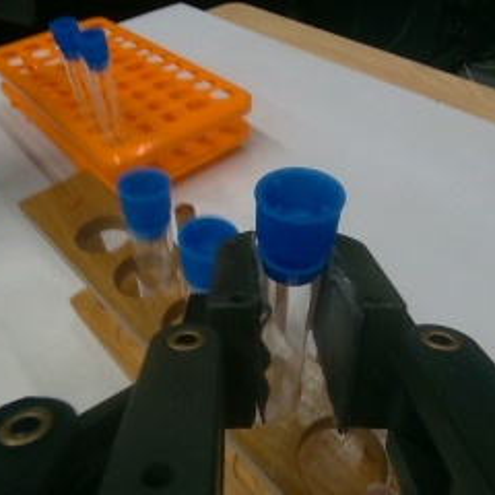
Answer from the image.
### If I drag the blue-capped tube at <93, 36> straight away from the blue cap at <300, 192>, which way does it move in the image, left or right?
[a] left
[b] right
[a] left

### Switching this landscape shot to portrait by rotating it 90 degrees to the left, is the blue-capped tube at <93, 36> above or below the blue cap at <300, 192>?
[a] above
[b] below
[b] below

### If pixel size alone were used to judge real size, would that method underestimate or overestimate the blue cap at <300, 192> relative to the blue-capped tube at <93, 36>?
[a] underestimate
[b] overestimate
[b] overestimate

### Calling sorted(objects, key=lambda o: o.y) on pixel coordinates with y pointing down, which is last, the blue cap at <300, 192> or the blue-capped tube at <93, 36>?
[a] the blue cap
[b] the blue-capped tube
[a] the blue cap

